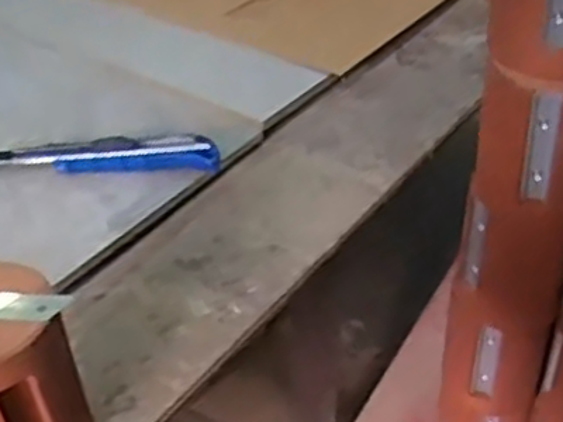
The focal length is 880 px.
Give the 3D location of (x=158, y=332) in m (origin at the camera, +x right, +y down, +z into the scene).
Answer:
(-0.076, 0.077, 0.573)

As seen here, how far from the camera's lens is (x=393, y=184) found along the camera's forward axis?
688 mm

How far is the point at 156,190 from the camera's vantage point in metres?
0.656

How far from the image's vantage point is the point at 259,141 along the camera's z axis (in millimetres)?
732

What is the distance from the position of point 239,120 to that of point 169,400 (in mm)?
271

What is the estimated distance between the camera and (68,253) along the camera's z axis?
2.053 ft

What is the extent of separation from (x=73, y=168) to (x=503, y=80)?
33.4 cm

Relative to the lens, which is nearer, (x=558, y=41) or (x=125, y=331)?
(x=558, y=41)

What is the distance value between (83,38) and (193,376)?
411 millimetres

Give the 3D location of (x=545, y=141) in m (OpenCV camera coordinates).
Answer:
(0.158, -0.042, 0.509)

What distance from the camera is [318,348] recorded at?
1.035 metres

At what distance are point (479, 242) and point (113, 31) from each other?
1.407 feet

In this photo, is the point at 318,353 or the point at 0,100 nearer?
the point at 0,100

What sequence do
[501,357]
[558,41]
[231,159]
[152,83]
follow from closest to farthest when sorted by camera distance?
[558,41] → [501,357] → [231,159] → [152,83]

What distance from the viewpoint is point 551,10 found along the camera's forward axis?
47.2 centimetres

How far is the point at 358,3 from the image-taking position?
42.91 inches

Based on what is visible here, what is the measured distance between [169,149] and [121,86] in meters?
0.139

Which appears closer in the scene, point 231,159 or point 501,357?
point 501,357

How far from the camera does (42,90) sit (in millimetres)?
780

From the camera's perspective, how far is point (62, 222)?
644 mm

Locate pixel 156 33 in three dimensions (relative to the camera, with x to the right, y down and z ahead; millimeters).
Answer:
(-114, -167, 851)

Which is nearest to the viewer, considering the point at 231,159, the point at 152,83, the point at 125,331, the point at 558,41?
the point at 558,41

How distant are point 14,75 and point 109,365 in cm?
34.1
